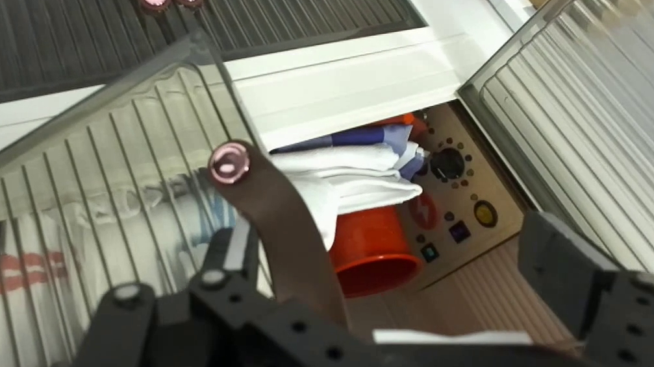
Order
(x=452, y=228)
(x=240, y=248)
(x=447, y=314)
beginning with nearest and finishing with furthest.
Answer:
(x=240, y=248)
(x=452, y=228)
(x=447, y=314)

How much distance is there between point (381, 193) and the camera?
383 mm

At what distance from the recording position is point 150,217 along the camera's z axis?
0.272m

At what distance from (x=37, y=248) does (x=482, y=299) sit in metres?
0.386

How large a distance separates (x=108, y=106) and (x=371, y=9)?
0.224 meters

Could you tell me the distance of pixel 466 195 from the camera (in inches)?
16.03

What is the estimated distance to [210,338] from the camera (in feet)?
0.368

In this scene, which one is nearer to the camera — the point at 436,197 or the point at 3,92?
the point at 3,92

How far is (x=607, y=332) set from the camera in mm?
94

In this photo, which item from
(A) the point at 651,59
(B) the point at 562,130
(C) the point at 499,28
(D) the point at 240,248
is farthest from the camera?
(C) the point at 499,28

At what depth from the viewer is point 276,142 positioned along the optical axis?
309 mm

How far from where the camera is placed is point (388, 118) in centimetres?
38.6

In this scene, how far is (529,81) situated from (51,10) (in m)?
0.323

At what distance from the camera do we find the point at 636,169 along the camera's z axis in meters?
0.306

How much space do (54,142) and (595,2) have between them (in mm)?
329

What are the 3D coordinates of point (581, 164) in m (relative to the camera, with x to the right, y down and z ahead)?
(0.168, -0.013, 0.327)

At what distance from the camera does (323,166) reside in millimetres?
355

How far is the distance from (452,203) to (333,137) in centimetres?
13.1

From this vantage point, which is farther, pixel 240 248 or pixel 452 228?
pixel 452 228

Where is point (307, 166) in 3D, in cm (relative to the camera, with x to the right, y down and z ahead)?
(-1.5, -1.3, 34.9)

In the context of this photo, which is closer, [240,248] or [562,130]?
[240,248]

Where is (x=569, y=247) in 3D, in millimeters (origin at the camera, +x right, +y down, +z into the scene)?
(68, 18, 139)

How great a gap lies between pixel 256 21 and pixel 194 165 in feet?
0.424
